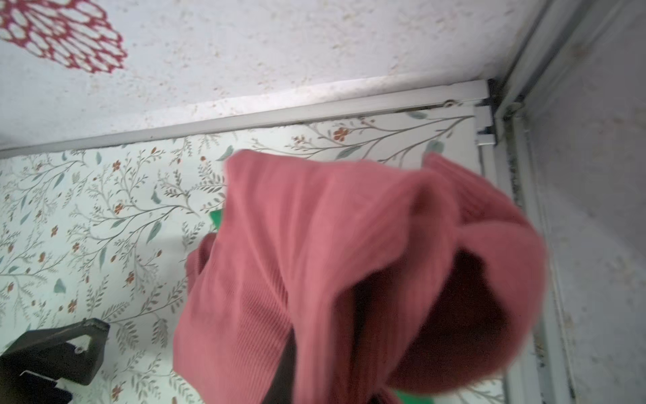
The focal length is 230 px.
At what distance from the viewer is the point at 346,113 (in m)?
0.27

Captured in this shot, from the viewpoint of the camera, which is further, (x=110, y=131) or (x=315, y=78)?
(x=110, y=131)

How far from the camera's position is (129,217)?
32.3cm

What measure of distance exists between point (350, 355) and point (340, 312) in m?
0.01

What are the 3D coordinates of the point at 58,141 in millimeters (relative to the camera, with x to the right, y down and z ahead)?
(-523, -102, 448)

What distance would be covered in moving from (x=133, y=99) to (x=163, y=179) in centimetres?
12.9

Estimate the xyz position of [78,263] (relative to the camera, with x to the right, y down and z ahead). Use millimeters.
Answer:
(-358, 92, 332)

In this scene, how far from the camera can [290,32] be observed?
0.22 m

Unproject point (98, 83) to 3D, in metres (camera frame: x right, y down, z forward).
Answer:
(-0.311, -0.148, 0.315)

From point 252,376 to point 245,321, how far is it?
0.03 m

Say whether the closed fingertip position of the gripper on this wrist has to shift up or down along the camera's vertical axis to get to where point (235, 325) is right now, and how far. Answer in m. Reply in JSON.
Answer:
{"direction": "down", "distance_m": 0.022}

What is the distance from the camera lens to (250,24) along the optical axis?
0.22 metres

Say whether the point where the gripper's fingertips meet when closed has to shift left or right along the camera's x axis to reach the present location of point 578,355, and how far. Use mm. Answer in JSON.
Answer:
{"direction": "right", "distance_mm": 200}

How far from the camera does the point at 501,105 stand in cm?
23.0

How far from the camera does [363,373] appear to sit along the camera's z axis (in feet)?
0.20

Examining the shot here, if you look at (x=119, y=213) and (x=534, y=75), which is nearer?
(x=534, y=75)

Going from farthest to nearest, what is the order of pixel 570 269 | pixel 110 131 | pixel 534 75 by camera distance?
pixel 110 131 → pixel 534 75 → pixel 570 269

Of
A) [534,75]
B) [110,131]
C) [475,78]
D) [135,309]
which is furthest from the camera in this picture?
[110,131]

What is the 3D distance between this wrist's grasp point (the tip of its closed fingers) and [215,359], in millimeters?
93

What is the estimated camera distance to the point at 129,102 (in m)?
0.35

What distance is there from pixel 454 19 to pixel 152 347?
43.5 cm

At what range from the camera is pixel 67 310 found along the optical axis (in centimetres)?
31.3

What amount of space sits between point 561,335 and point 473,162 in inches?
5.98

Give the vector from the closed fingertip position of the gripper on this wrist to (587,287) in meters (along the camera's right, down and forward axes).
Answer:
(0.194, 0.011, 0.069)

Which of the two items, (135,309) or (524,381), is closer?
(524,381)

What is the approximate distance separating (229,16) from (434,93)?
8.75 inches

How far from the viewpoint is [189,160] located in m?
0.32
